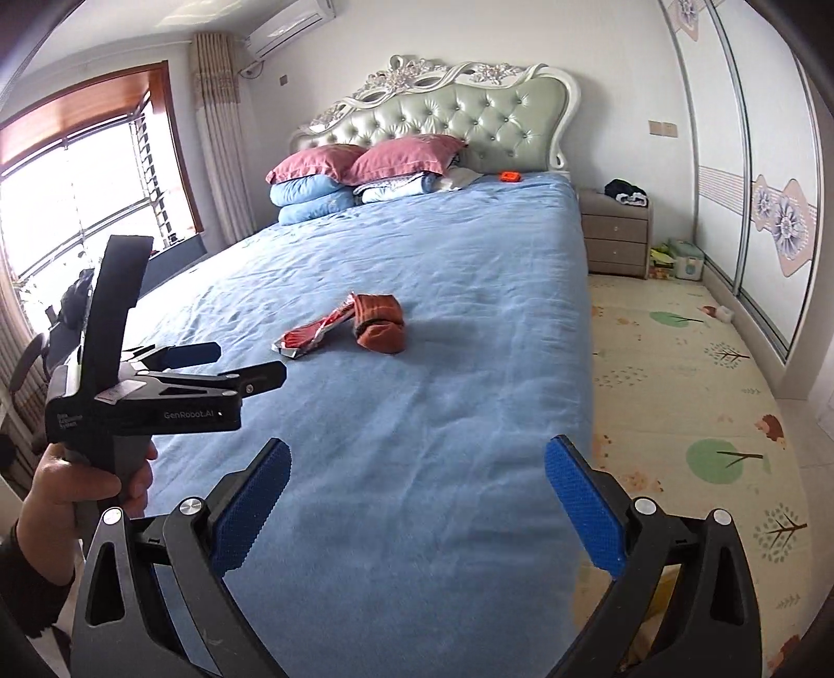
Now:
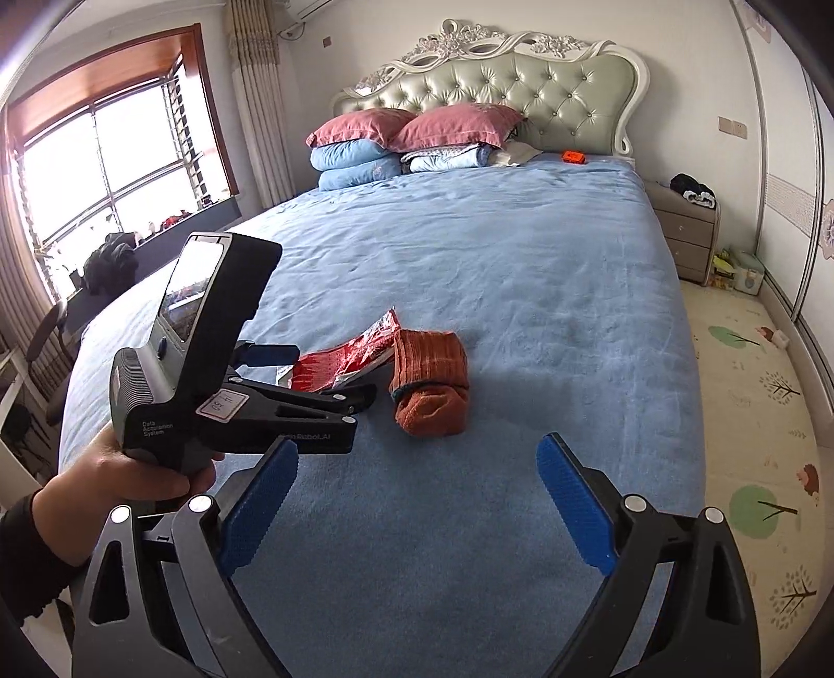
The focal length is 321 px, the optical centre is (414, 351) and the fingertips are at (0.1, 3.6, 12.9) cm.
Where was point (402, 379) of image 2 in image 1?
[360, 320]
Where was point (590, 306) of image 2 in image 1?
[497, 279]
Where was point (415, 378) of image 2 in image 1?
[368, 318]
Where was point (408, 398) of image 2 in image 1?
[365, 329]
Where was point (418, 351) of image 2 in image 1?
[370, 304]
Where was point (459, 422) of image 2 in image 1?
[398, 342]
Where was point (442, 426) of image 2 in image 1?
[387, 344]
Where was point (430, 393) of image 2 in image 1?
[378, 324]
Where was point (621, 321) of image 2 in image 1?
[519, 285]
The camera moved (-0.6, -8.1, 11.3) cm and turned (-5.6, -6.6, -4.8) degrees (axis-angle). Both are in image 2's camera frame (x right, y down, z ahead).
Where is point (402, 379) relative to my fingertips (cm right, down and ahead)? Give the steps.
In image 1: (360, 320)
Lens distortion: small
With the camera's turn undone = (360, 320) rotated by (5.6, 6.6, 4.8) degrees = (401, 286)
Disparity in y = 286 - 379 = -93 px
Pixels from centre = 286 - 351 = -65 px
Depth = (focal length * move down - pixels from centre * move ahead) / disparity = (321 * (-8.1) - (-65) * 11.3) / (-93) = (-2600.1 - (-734.5)) / (-93) = -1865.6 / (-93) = 20.1 cm
Right of the camera = (x - centre x) * depth / focal length = (402 - 414) * 20.1 / 321 = -0.8 cm
Down from the camera = (y - centre y) * depth / focal length = (379 - 351) * 20.1 / 321 = 1.8 cm
Offset = (right, down, depth) - fingertips = (-0.8, 1.8, 20.1) - (0.1, 3.6, 12.9) = (-0.9, -1.8, 7.2) cm
Between the fingers? no
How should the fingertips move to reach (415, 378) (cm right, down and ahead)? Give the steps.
In image 1: (368, 318)
Lens distortion: small
With the camera's turn undone = (368, 318) rotated by (5.6, 6.6, 4.8) degrees = (409, 284)
Disparity in y = 284 - 378 = -94 px
Pixels from centre = 284 - 351 = -67 px
Depth = (focal length * move down - pixels from centre * move ahead) / disparity = (321 * (-8.1) - (-67) * 11.3) / (-94) = (-2600.1 - (-757.1)) / (-94) = -1843 / (-94) = 19.6 cm
Right of the camera = (x - centre x) * depth / focal length = (415 - 414) * 19.6 / 321 = 0.1 cm
Down from the camera = (y - centre y) * depth / focal length = (378 - 351) * 19.6 / 321 = 1.6 cm
Offset = (right, down, depth) - fingertips = (0.1, 1.6, 19.6) - (0.1, 3.6, 12.9) = (0.0, -2.0, 6.7) cm
Between the fingers? no
